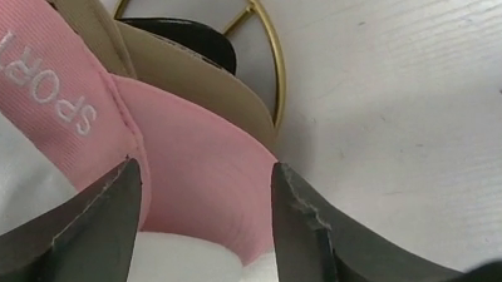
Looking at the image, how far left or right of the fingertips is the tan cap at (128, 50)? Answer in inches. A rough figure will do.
left by 1
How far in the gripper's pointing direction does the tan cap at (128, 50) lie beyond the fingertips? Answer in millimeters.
49
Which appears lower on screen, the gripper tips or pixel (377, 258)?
pixel (377, 258)
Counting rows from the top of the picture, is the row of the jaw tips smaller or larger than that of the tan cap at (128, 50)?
larger
